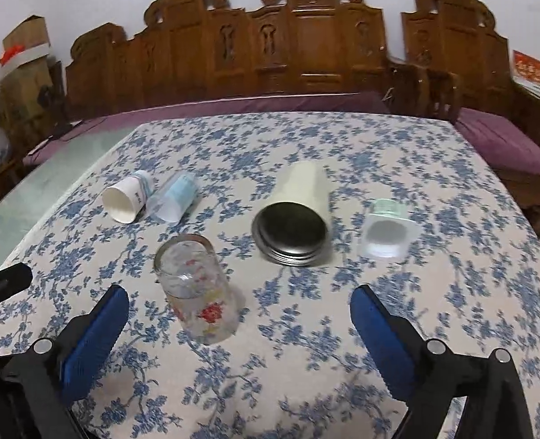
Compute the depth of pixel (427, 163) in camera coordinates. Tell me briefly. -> The depth is 48.9 centimetres.
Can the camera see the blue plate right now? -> No.
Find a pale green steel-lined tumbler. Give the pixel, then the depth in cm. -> (297, 214), 33.6 centimetres
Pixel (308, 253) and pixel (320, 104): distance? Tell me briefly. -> Estimated: 96.2 centimetres.
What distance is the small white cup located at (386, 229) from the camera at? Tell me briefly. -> About 30.6 centimetres from the camera.
